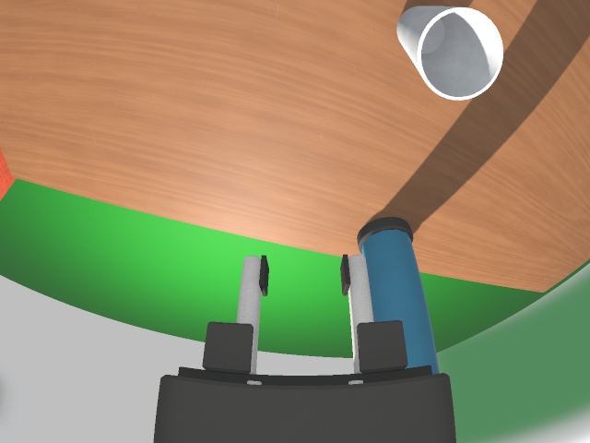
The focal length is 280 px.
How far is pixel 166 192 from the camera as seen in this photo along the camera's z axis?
0.364 m

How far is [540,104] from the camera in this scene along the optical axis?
23.1 cm

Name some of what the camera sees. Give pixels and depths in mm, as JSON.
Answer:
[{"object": "cup", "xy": [452, 49], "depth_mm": 190}]

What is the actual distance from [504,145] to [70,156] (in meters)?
0.604

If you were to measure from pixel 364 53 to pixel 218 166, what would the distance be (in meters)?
0.214

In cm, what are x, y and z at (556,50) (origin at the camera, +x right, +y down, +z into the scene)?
(30.0, -19.7, 17.3)

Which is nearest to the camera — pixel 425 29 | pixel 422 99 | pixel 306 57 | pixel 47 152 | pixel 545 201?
pixel 425 29

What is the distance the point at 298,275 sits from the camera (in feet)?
7.218

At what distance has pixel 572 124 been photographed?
238 mm

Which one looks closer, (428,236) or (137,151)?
(137,151)

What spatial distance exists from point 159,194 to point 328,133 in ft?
0.822

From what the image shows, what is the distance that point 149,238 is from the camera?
1.862 m

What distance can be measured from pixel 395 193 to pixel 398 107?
0.427 feet

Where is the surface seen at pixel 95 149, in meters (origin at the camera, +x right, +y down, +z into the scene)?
(-0.270, -0.097, 0.301)

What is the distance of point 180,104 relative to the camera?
0.264m

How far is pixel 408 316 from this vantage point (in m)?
0.299

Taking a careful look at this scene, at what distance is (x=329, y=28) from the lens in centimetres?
20.6

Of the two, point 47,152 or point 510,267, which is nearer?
point 47,152
